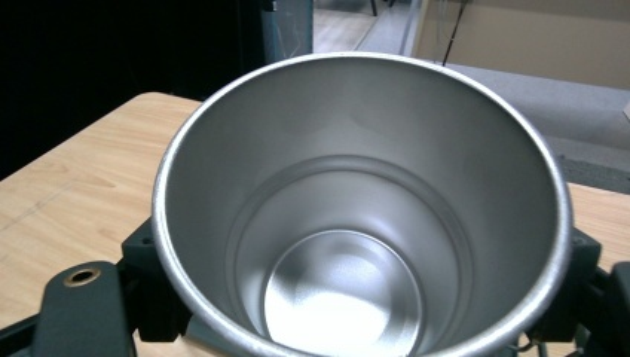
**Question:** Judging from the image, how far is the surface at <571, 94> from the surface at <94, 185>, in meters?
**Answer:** Around 2.35 metres.

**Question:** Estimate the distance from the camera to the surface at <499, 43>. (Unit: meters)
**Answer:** Around 1.35 metres.

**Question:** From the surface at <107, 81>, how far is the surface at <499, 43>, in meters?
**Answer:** Around 1.53 metres.

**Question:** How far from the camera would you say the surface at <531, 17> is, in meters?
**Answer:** Around 1.25 metres.

